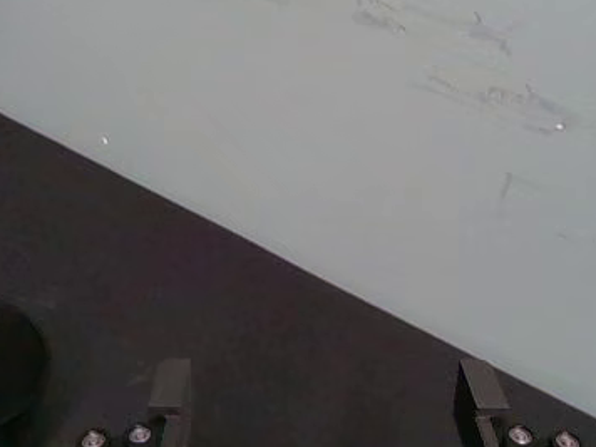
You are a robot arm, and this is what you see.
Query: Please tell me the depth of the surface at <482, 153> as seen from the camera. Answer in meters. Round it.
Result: The surface at <482, 153> appears at a camera distance of 0.38 meters.
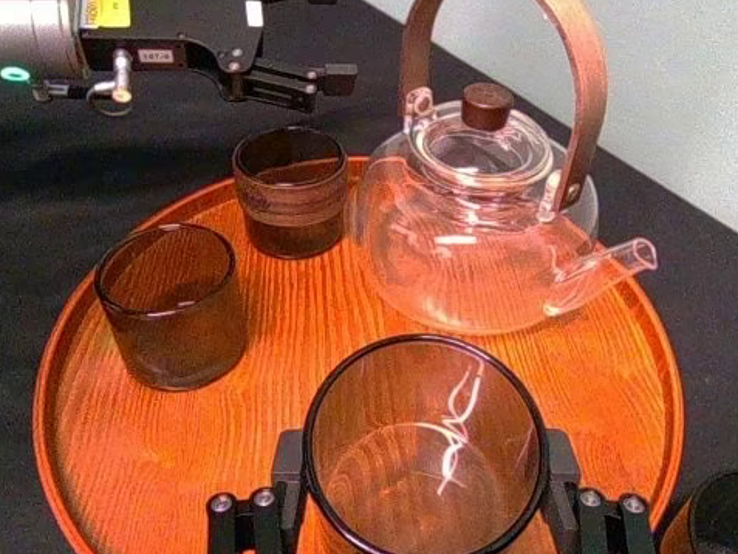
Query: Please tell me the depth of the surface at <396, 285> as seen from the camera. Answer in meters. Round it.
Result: The surface at <396, 285> appears at a camera distance of 0.33 meters.
